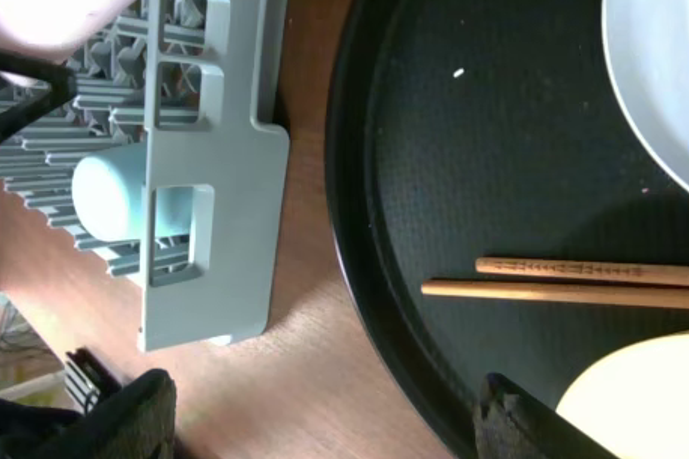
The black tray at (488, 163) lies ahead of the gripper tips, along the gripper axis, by 16.2 cm.
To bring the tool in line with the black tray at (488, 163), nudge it right.
